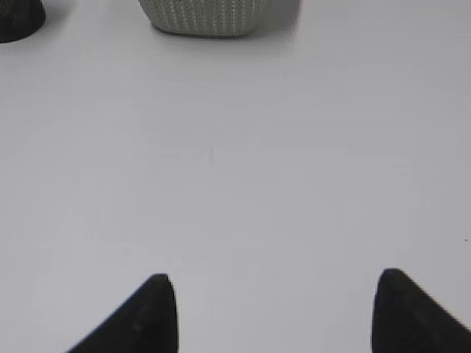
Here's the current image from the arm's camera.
end-effector offset to the basket at pixel column 208, row 3: left: 5.8 cm, up: 4.8 cm, forward: 42.7 cm
